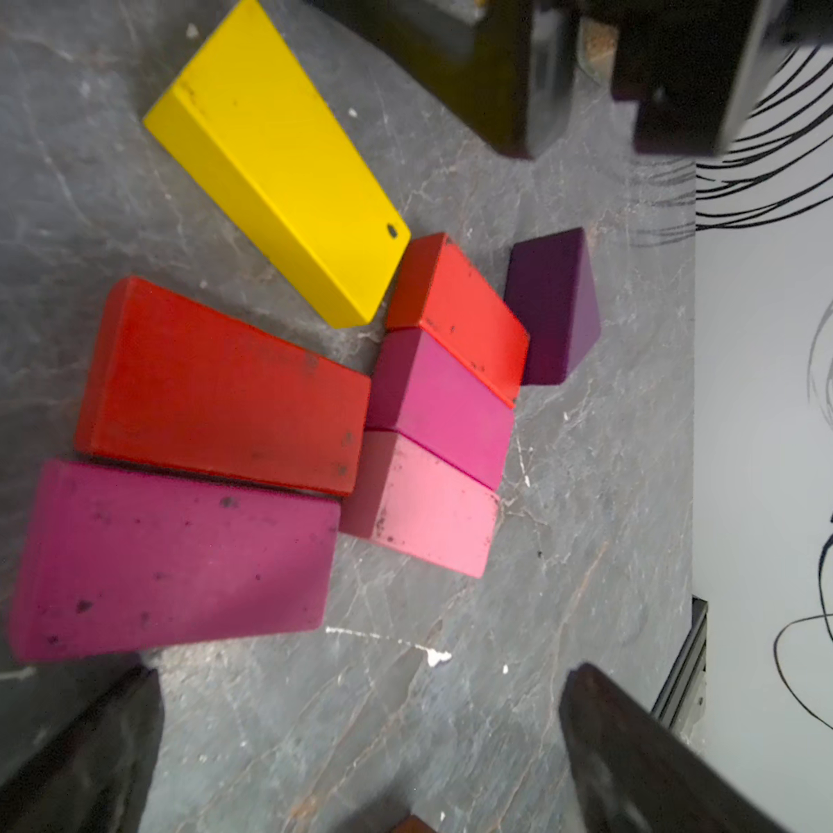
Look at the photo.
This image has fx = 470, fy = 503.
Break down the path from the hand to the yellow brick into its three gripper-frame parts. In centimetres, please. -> Left by 1.6 cm, up by 9.0 cm, forward by 4.8 cm.
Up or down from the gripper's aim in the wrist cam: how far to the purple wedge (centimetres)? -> Up by 4.6 cm.
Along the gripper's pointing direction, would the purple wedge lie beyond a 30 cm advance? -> Nope.
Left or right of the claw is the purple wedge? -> Right.
